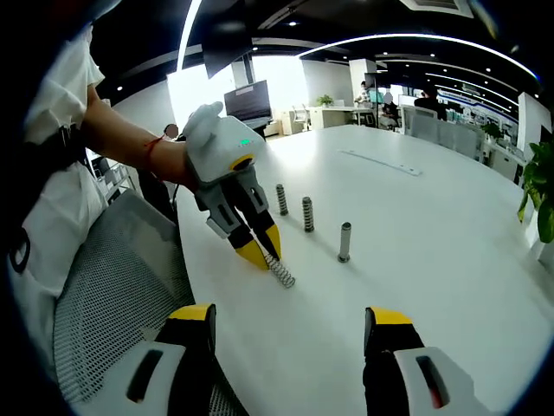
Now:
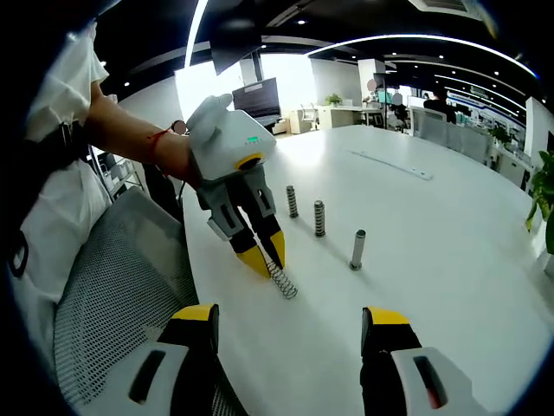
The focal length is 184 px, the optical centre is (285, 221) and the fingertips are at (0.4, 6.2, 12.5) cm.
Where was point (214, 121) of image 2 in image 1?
[209, 128]
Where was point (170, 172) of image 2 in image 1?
[166, 177]
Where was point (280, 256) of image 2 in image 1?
[276, 249]
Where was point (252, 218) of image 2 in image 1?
[247, 215]
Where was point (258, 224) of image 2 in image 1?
[253, 220]
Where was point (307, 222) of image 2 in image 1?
[297, 218]
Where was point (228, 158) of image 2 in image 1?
[222, 160]
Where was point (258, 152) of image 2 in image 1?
[250, 153]
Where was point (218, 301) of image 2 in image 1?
[215, 300]
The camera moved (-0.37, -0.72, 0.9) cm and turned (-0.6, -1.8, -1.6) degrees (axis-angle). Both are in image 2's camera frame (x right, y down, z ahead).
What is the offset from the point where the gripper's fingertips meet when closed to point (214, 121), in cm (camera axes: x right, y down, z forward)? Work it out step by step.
In image 1: (209, 128)
Lens distortion: too large to triangulate
Depth: about 12.5 cm
Right of the camera: about -5.7 cm
Down from the camera: about -8.1 cm
Offset = (right, down, depth) - fingertips = (-5.7, -8.1, 12.5) - (0.4, 6.2, 12.5) = (-6.1, -14.3, 0.0) cm
Between the fingers? no
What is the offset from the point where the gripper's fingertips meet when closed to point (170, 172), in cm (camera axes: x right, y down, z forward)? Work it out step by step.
In image 1: (166, 177)
Lens distortion: too large to triangulate
Depth: about 18.5 cm
Right of the camera: about -13.8 cm
Down from the camera: about -5.9 cm
Offset = (right, down, depth) - fingertips = (-13.8, -5.9, 18.5) - (0.4, 6.2, 12.5) = (-14.2, -12.1, 6.0) cm
Between the fingers? no
